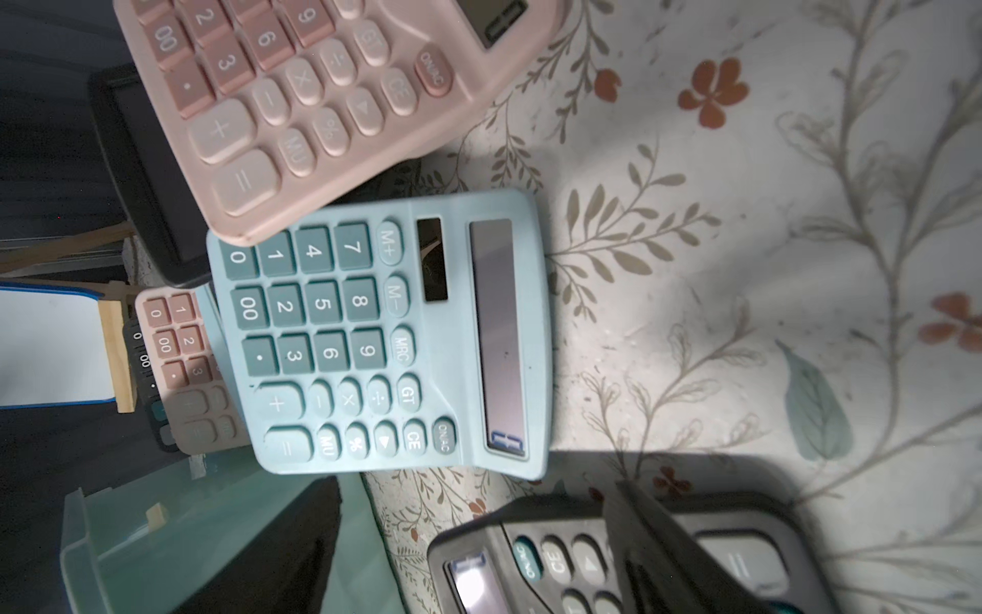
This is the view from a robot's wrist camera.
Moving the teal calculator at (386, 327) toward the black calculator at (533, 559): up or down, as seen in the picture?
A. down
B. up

A. down

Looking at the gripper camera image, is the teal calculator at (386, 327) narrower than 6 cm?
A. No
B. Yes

A. No

